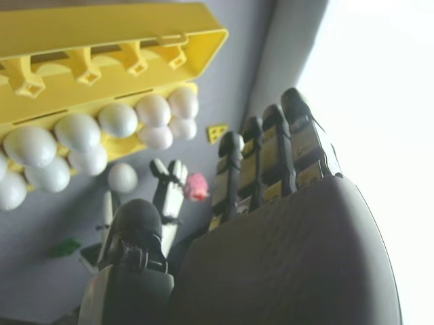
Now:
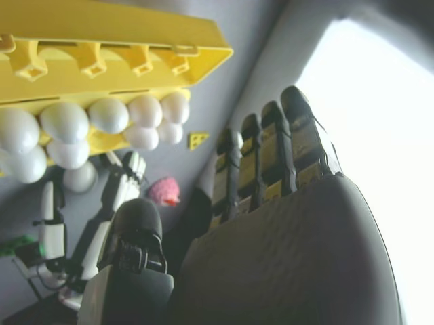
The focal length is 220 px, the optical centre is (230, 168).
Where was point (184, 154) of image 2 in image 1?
[205, 148]
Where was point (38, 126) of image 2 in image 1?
[54, 140]
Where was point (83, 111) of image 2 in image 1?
[93, 119]
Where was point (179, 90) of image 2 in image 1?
[184, 84]
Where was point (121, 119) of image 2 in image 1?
[130, 122]
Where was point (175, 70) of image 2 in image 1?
[172, 64]
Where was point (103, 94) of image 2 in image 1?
[108, 100]
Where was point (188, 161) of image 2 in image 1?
[211, 155]
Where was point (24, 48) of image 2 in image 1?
[15, 66]
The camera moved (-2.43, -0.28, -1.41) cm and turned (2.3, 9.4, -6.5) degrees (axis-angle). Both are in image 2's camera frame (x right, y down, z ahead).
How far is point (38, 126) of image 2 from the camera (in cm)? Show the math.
Match in image 1: (54, 140)
Lens distortion: small
Without the rotation = (54, 140) rotated by (-2.3, -9.4, 6.5) degrees = (-8, 120)
Disparity in x = -8 - 38 = -46 px
Pixels from centre = -8 - 230 = -238 px
Depth = (focal length * move right - pixels from centre * move ahead) / disparity = (220 * (-2.43) - (-238) * (-1.41)) / (-46) = (-534.6 - 335.58) / (-46) = -870.18 / (-46) = 18.9 cm
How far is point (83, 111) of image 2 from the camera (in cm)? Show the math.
Match in image 1: (93, 119)
Lens distortion: small
Without the rotation = (93, 119) rotated by (-2.3, -9.4, 6.5) degrees = (46, 104)
Disparity in x = 46 - 83 = -37 px
Pixels from centre = 46 - 230 = -184 px
Depth = (focal length * move right - pixels from centre * move ahead) / disparity = (220 * (-2.43) - (-184) * (-1.41)) / (-37) = (-534.6 - 259.44) / (-37) = -794.04 / (-37) = 21.5 cm
